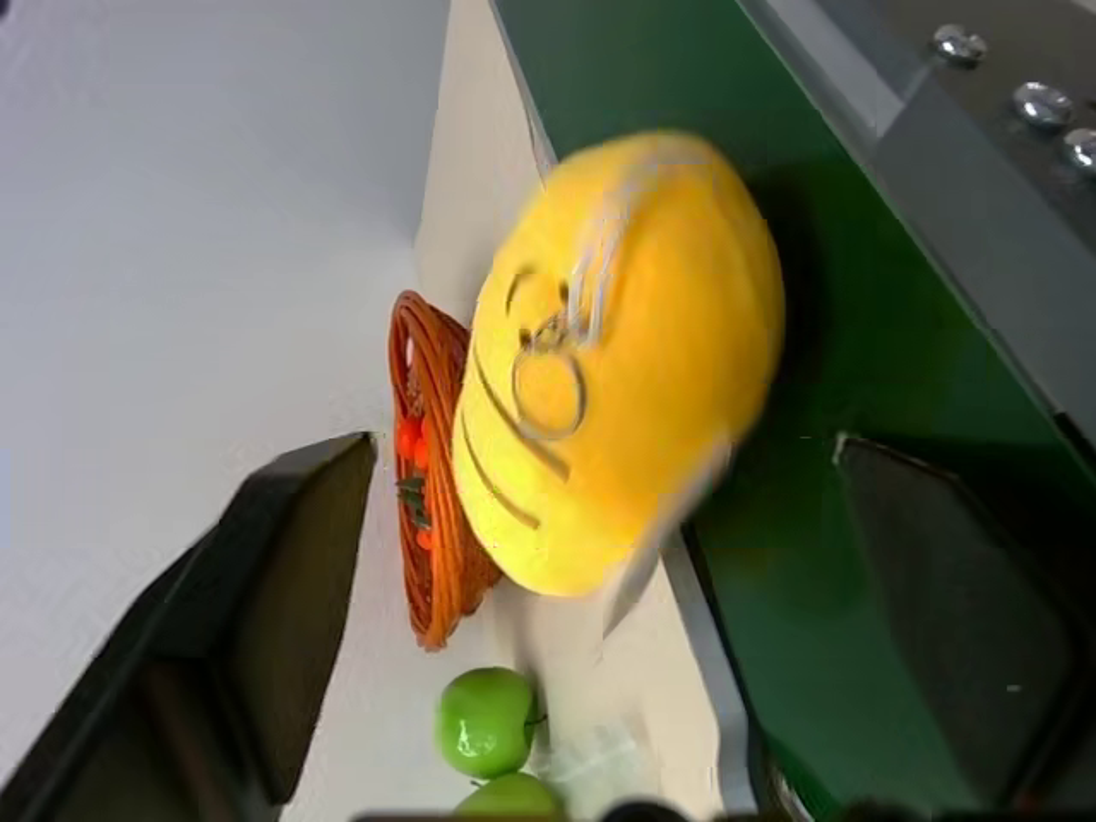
- What's the span of the toy seen at (629, 321) along its longest direction? No need to be exact. Tell me briefly.
- It's 9 centimetres long.
- What width must the gripper clear to close on the toy seen at (629, 321)? No need to be exact. Tell me briefly.
- Best guess: 6 centimetres.
